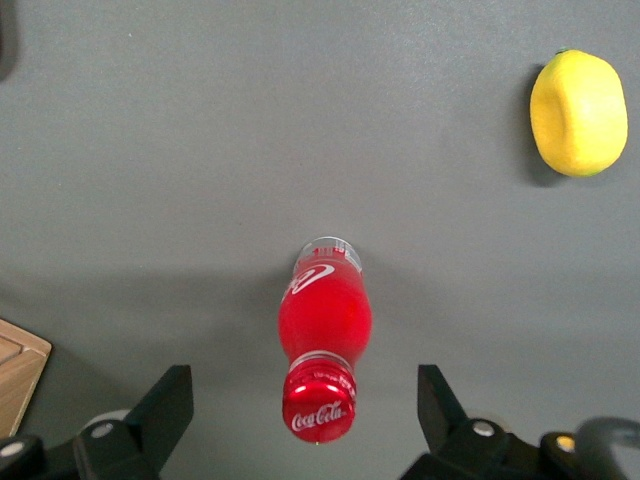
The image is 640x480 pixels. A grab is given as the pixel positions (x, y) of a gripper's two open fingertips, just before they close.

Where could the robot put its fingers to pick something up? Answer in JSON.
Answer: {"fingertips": [[263, 354], [377, 354]]}

